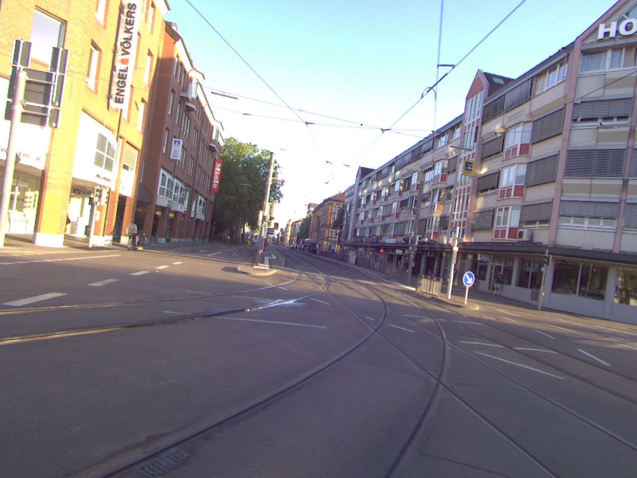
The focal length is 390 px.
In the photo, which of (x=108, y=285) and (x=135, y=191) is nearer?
(x=108, y=285)

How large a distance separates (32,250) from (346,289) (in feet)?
40.7

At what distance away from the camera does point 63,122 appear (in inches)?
725

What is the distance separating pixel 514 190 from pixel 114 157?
2694 cm

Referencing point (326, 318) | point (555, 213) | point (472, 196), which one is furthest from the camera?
point (472, 196)

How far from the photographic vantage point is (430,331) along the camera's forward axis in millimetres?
9193

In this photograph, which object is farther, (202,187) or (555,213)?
(202,187)

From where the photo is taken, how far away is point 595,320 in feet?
68.9

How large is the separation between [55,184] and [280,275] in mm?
11060

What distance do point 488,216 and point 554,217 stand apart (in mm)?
7960

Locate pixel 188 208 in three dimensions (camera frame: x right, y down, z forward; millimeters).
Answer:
(-15696, -3453, 47822)

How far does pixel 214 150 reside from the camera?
58.7 metres

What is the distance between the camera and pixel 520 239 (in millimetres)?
27051

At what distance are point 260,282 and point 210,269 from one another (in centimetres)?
404

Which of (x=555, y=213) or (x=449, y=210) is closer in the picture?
(x=555, y=213)

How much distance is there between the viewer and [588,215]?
2328cm

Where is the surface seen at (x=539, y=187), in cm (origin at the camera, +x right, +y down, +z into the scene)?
(1521, -343, 2685)

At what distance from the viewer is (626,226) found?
22.2 m

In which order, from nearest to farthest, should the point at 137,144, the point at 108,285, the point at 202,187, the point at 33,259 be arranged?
the point at 108,285 < the point at 33,259 < the point at 137,144 < the point at 202,187

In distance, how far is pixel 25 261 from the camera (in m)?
12.0

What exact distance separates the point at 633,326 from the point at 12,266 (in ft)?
90.1

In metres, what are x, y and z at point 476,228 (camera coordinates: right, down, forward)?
(13.71, -0.86, 33.86)

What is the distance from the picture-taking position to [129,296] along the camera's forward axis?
8.18 metres
